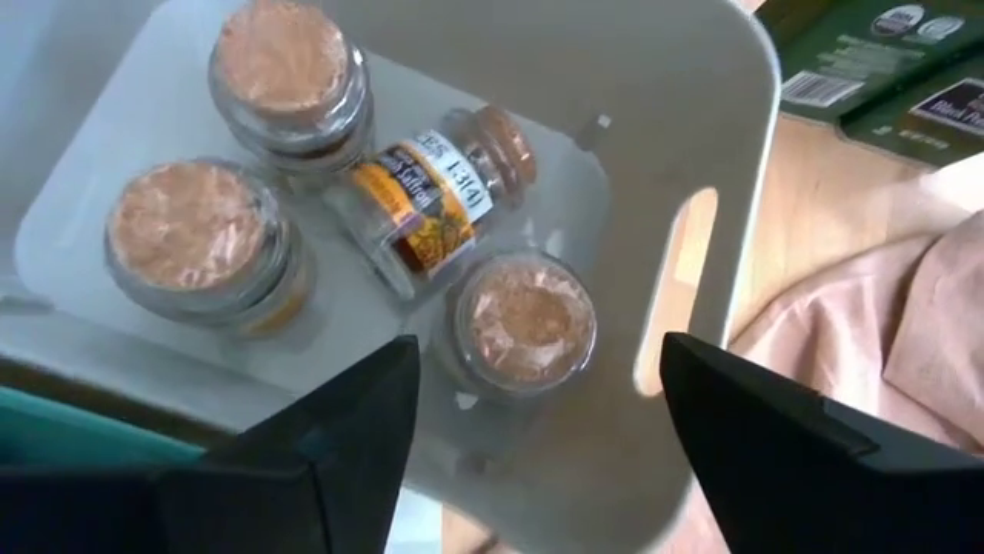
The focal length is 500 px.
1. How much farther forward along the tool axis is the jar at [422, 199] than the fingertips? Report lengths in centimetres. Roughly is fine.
The jar at [422, 199] lies ahead of the gripper tips, along the gripper axis, by 4 cm.
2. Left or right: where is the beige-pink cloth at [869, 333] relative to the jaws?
The beige-pink cloth is positioned to the gripper's right.
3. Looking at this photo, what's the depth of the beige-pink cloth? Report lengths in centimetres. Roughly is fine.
In camera coordinates, the beige-pink cloth has a depth of 20 cm.
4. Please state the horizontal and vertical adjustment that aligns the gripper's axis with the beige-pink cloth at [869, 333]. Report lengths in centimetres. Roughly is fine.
Aligning the claw with the beige-pink cloth at [869, 333] in the gripper frame takes 14 cm to the right and 4 cm down.
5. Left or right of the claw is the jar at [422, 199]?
The lateral correction needed for the jar at [422, 199] is to the left.
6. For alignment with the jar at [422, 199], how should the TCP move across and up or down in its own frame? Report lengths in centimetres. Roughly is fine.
To center the jar at [422, 199] on the tool axis, the gripper moves 3 cm to the left and 3 cm up.
